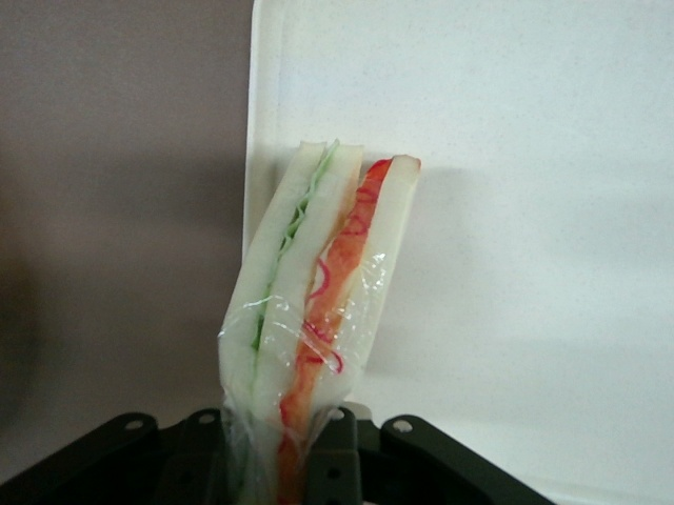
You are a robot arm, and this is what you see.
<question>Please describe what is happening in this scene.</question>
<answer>A black gripper is holding a sandwich wrapped in clear plastic, with green and reddish-orange fillings between slices of white bread. Behind it is a white tray-like surface on the right and a plain greyish-brown surface on the left.</answer>
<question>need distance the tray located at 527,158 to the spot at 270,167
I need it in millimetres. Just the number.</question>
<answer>120</answer>
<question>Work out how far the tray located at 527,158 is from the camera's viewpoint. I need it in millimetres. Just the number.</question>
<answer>185</answer>
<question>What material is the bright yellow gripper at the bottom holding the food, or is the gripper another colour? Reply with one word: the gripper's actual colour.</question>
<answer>Black</answer>
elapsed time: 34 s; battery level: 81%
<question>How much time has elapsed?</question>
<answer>34 seconds</answer>
